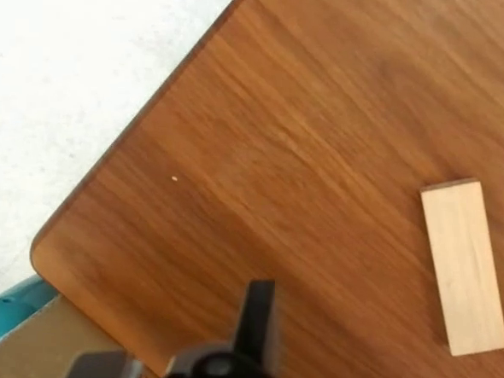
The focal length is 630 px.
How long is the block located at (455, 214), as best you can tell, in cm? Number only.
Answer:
9.1
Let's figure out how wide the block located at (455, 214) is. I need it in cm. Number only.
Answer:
3.0
